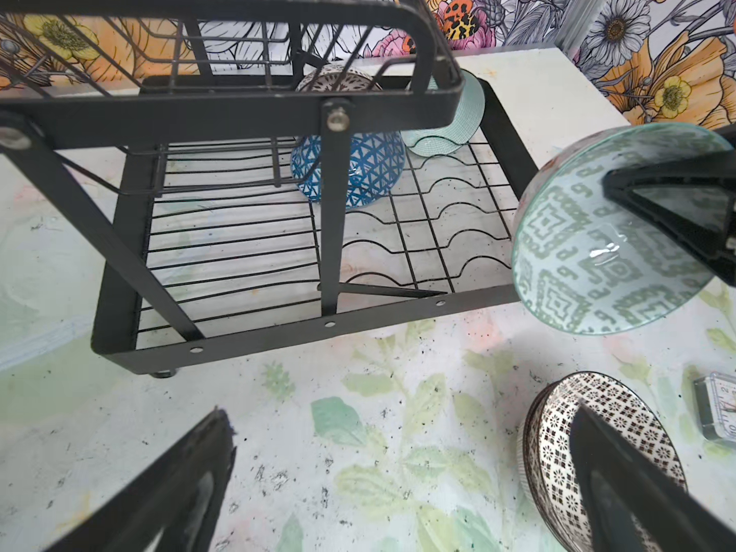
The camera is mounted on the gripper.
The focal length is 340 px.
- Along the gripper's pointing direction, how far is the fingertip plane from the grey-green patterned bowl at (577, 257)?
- about 5.4 inches
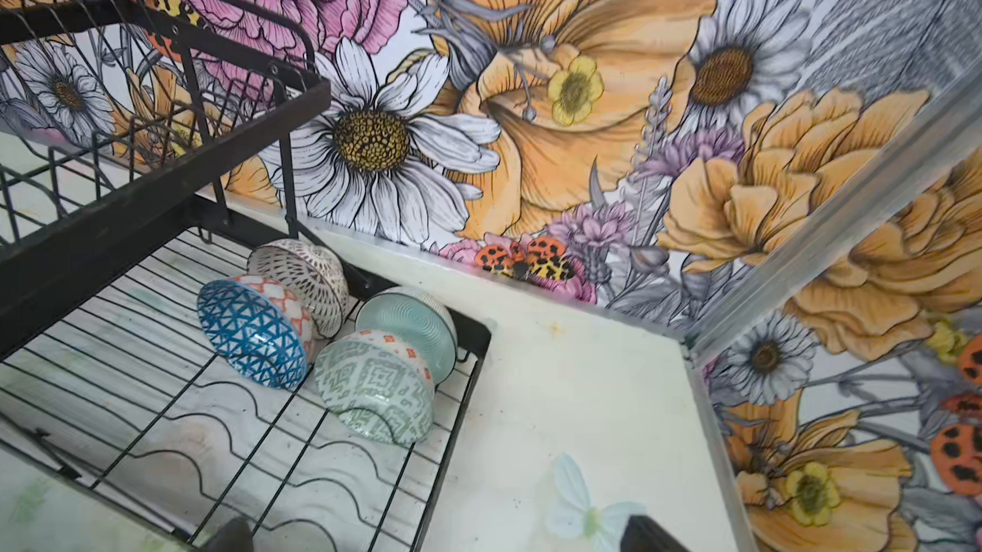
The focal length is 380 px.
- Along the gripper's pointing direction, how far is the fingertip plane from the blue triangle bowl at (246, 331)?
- about 11.4 inches
